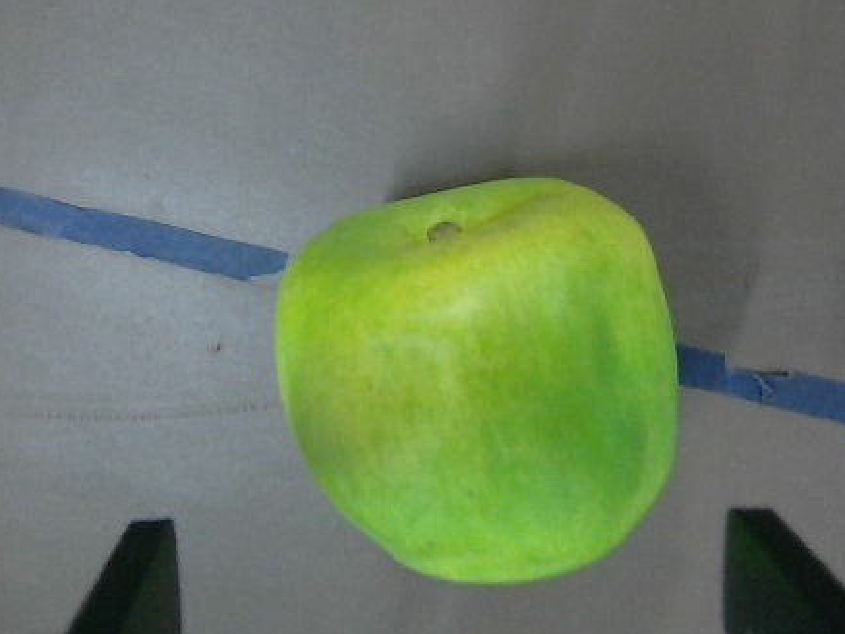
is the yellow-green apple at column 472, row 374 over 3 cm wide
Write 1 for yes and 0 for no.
1
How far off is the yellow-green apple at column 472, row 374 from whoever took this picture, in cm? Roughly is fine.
about 15 cm
